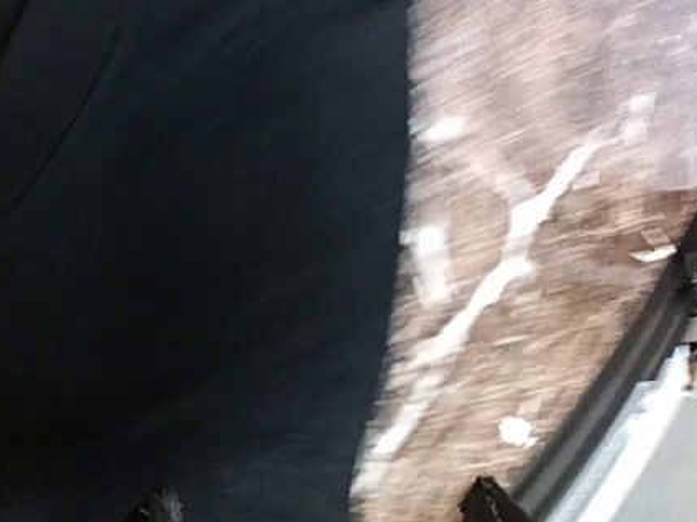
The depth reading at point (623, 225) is 32 cm.
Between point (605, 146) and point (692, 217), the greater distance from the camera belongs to point (692, 217).
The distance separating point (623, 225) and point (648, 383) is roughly 12 cm.
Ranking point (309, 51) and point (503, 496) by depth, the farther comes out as point (309, 51).
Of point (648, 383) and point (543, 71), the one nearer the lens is point (543, 71).
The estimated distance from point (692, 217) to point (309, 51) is 38 cm.
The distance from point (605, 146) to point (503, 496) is 27 cm.
